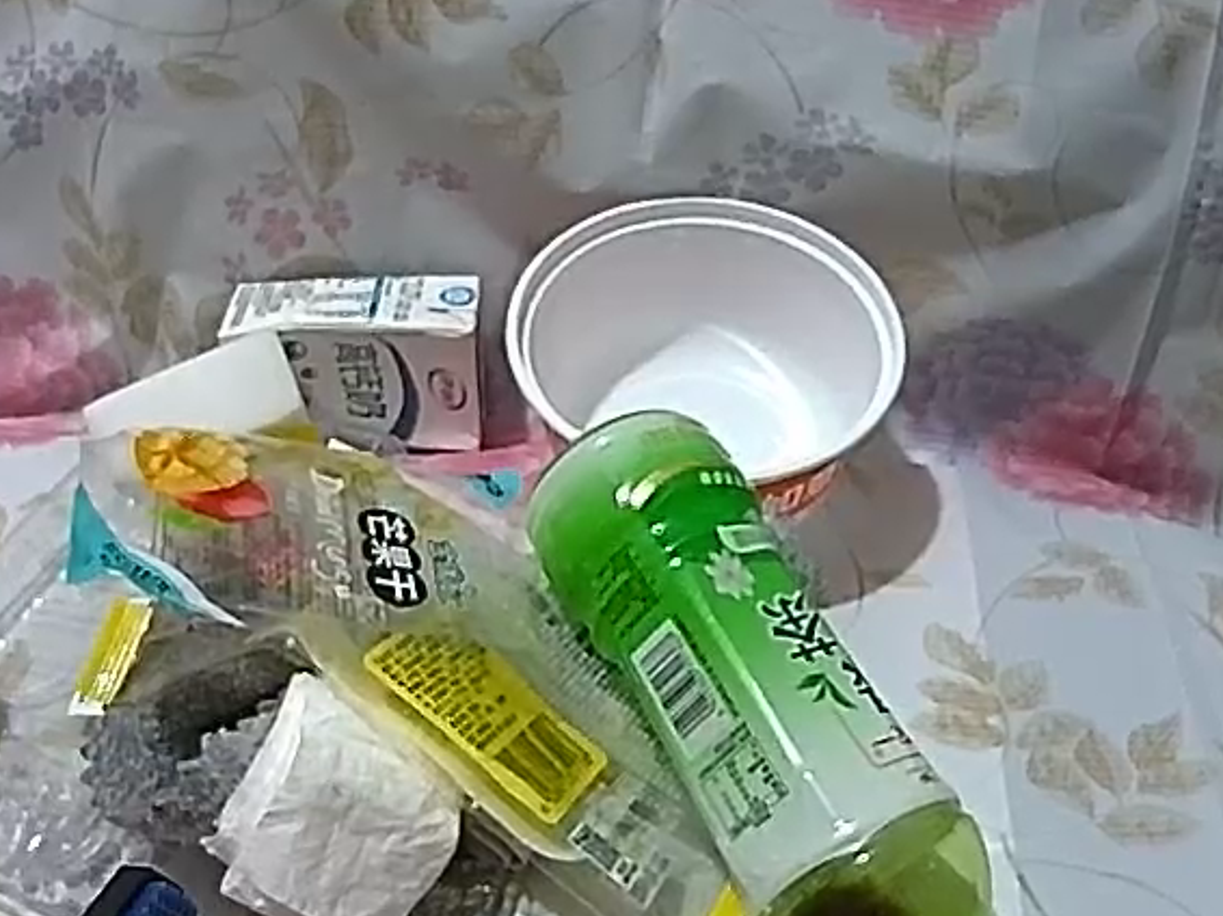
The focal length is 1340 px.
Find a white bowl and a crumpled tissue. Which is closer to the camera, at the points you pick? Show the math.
White bowl: at (707, 351), depth ≈ 56.6 cm
Crumpled tissue: at (340, 826), depth ≈ 32.0 cm
Depths: 32.0 < 56.6
Closer to the camera: crumpled tissue
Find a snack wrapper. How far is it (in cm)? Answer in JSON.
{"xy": [372, 599], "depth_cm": 35.3}
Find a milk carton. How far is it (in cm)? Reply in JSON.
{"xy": [372, 351], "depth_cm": 53.1}
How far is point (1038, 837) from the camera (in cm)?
40.2
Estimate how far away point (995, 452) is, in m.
0.583
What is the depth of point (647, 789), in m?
0.383
